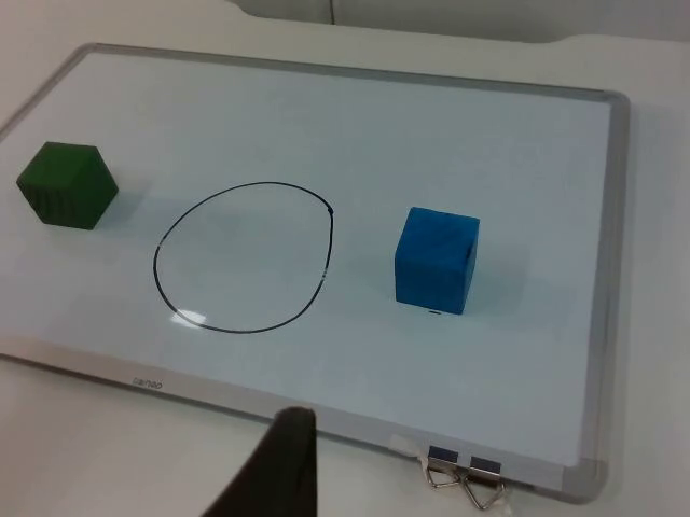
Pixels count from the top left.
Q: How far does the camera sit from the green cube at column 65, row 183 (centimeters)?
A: I'd say 51.1 centimeters.
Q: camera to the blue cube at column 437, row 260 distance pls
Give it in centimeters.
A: Around 42.2 centimeters.
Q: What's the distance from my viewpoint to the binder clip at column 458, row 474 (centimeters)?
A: It's about 38.3 centimeters away.
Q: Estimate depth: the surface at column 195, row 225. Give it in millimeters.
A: Roughly 537 millimeters.
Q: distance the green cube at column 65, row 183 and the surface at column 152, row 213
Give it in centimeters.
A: Just about 7.1 centimeters.
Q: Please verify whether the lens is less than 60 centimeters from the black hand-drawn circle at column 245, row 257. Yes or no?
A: yes
